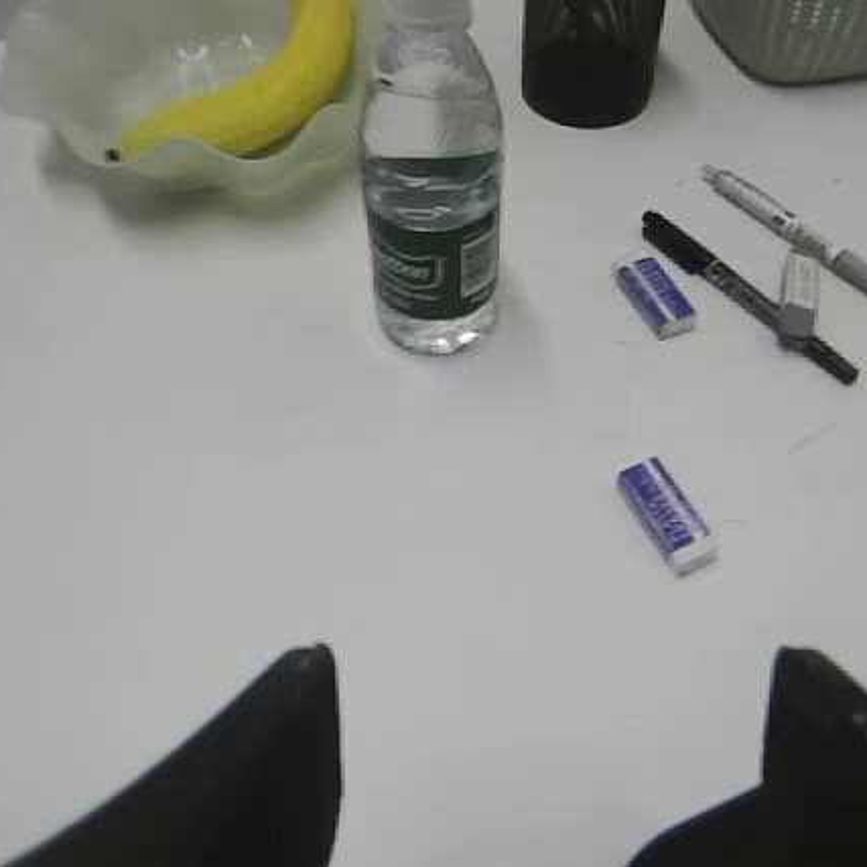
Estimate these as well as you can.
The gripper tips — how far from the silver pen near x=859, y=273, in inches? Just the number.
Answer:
16.9
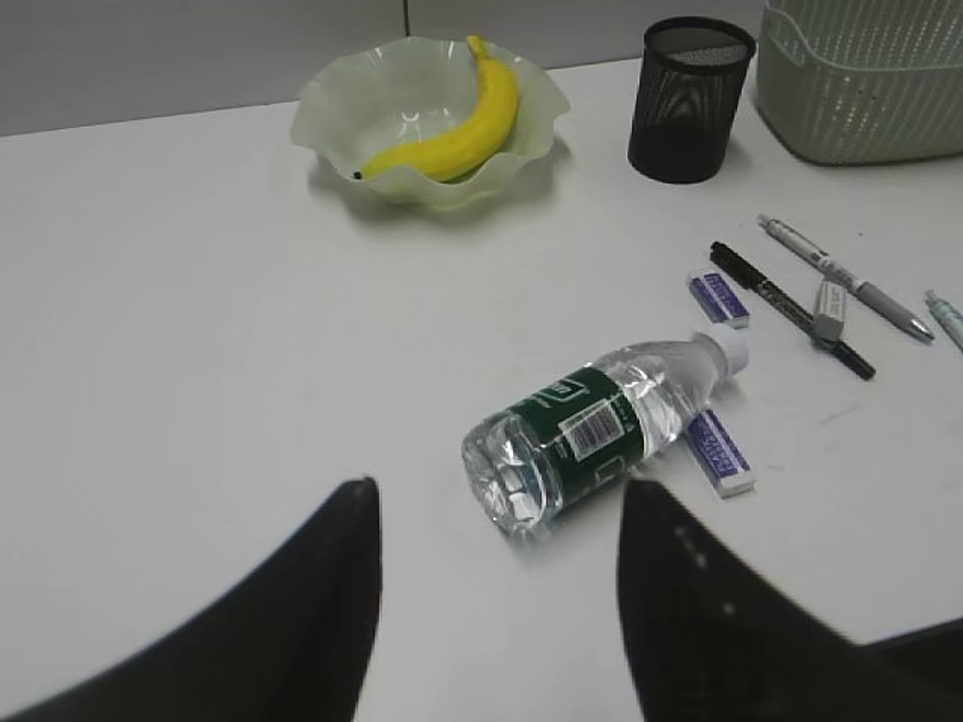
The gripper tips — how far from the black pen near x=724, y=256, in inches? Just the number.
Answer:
17.6
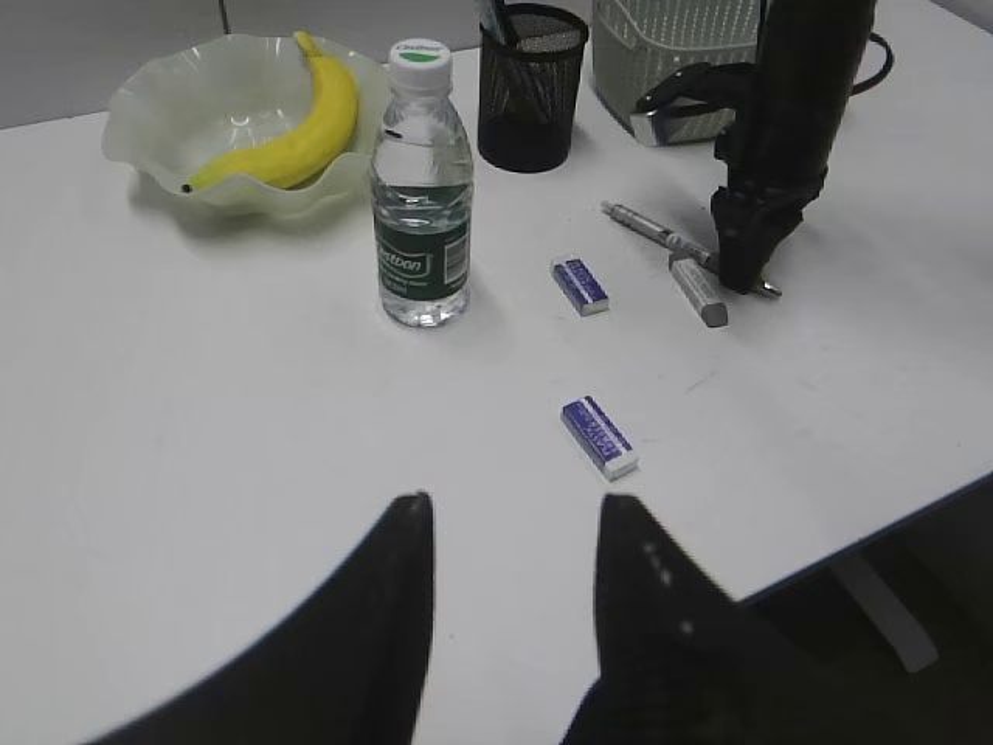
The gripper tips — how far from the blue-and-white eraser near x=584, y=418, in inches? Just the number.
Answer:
12.4
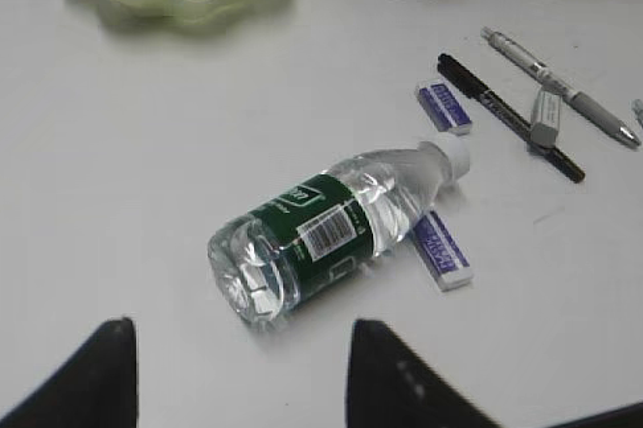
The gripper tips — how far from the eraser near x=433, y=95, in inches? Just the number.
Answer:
15.7
